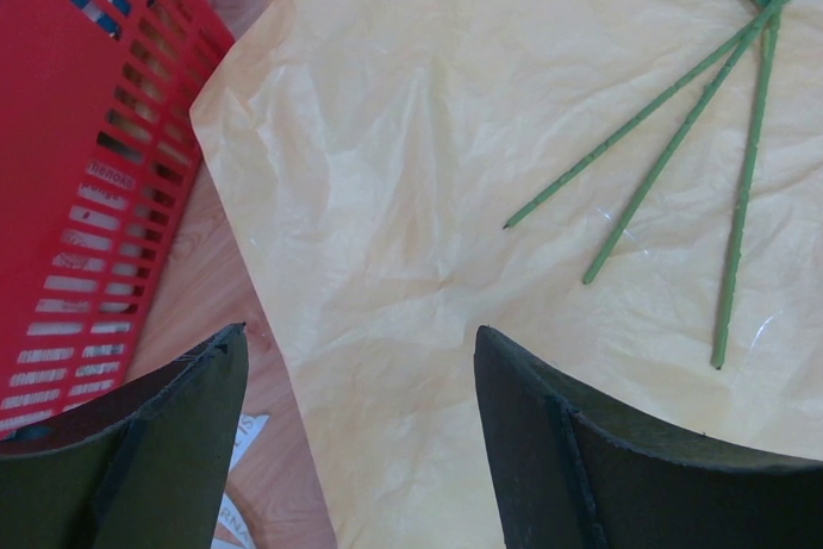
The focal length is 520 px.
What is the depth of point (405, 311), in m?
0.34
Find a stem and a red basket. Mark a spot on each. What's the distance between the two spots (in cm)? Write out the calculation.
Stem: pixel (769, 36), depth ≈ 28.8 cm
Red basket: pixel (26, 83), depth ≈ 25.4 cm
Offset in the image plane ≈ 40.0 cm
Depth offset = 28.8 - 25.4 = 3.4 cm
Total distance = √(offset in the image plane² + depth offset²) = √(40.0² + 3.4²) = 40.1 cm
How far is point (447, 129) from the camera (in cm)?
34.1
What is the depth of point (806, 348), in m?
0.26
